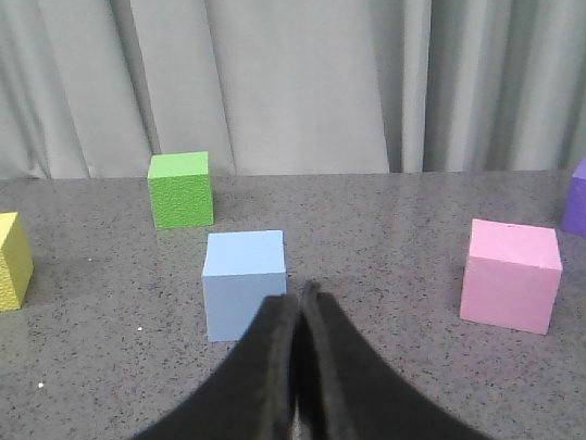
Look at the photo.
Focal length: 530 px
Of the spot at pixel x=249, y=122 and the spot at pixel x=559, y=344, is the latter farther from the camera?
A) No
B) Yes
Answer: A)
Depth of the spot at pixel x=431, y=29 from the viewer?
A) 42.6 cm
B) 92.2 cm
C) 29.0 cm
D) 62.7 cm
Answer: D)
distance camera the spot at pixel x=452, y=269
A) 96.1 cm
B) 48.2 cm
Answer: B)
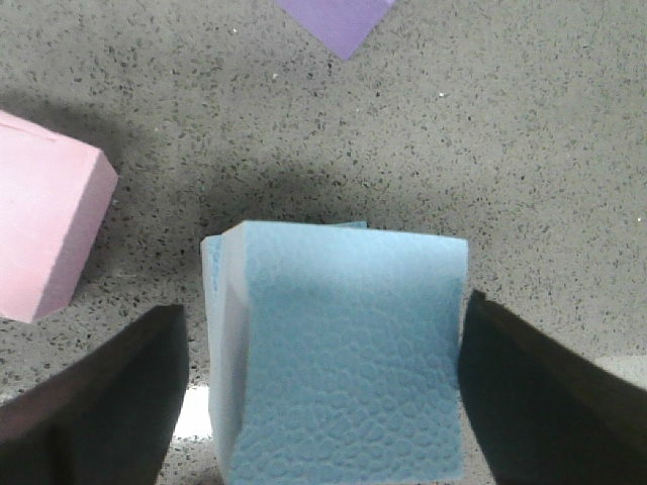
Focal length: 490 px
Of the spot at pixel x=6, y=298 and the spot at pixel x=557, y=411, is the latter farther from the camera?
A) No
B) Yes
Answer: A)
Depth of the spot at pixel x=28, y=167 from the viewer?
A) 15.9 cm
B) 33.0 cm
C) 68.6 cm
Answer: A)
distance camera the spot at pixel x=4, y=73
A) 35.7 cm
B) 21.3 cm
Answer: B)
